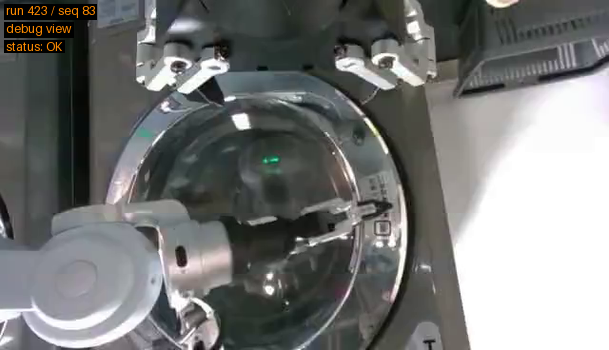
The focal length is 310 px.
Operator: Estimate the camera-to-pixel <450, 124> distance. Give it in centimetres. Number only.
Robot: 127.2
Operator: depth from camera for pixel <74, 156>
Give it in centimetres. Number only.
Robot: 78.3
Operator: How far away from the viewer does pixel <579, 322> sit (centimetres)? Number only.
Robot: 106.6
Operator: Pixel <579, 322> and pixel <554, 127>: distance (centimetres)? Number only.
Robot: 69.4
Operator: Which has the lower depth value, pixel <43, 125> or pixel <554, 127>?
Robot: pixel <43, 125>
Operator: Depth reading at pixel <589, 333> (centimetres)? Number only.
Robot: 105.7
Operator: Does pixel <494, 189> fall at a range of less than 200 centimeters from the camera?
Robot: yes
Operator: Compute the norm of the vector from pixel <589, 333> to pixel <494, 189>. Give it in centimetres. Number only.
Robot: 54.9
